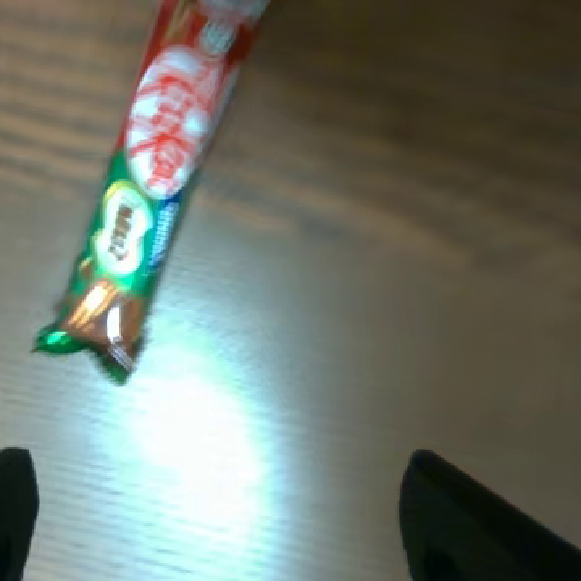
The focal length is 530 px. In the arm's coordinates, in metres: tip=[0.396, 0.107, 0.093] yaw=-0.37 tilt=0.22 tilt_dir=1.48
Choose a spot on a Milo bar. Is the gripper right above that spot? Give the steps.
Milo bar: at (204, 31)
Spot straight below the gripper: (228, 316)
Gap right in the picture ≈ -0.008 m
Gap up in the picture ≈ 0.092 m
Picture right, in the arm's axes = (cos(yaw), sin(yaw)) = (cos(-0.37), sin(-0.37)) = (0.932, -0.362)
Picture up, in the arm's axes = (-sin(yaw), cos(yaw)) = (0.362, 0.932)
Move = gap right * picture right + gap up * picture up = -0.008 * (0.932, -0.362) + 0.092 * (0.362, 0.932) = (0.026, 0.089) m
Target = tip + move = (0.396, 0.107) + (0.026, 0.089) = (0.422, 0.196) m
Distance to move = sqrt(0.026^2 + 0.089^2) = 0.093 m
Lined up (within 0.02 m)? 0.093 >= 0.02, so no
